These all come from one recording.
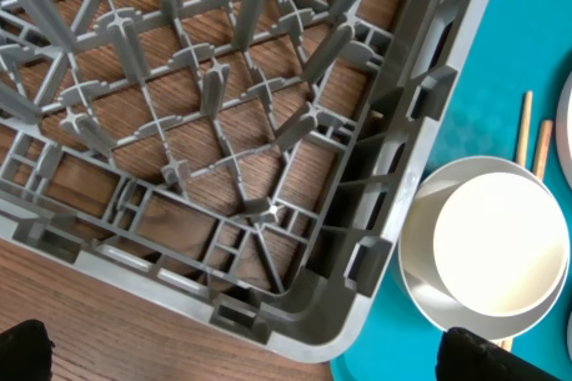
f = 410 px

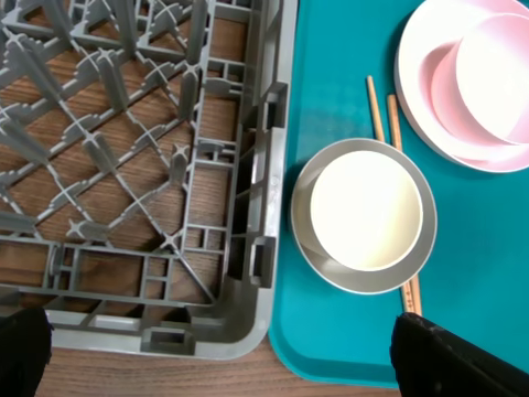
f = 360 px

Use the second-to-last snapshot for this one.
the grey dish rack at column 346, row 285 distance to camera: 21 centimeters.
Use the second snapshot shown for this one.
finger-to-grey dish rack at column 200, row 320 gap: 15 centimeters.
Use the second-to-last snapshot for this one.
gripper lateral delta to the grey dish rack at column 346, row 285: Right: 5 centimeters.
